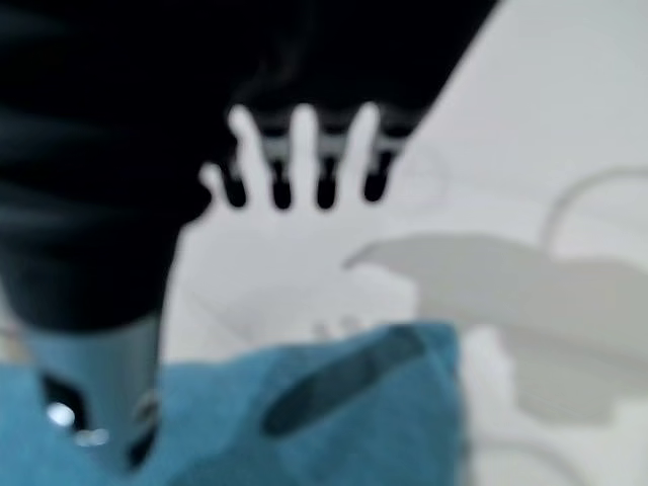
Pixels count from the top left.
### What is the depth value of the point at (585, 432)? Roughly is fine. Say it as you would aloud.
Sixteen centimetres.

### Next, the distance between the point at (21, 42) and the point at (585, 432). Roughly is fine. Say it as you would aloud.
Twenty-four centimetres.

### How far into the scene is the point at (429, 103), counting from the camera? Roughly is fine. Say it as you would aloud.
Seven centimetres.

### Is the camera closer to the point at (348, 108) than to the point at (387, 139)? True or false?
True.

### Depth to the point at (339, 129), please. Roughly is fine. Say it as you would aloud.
Ten centimetres.

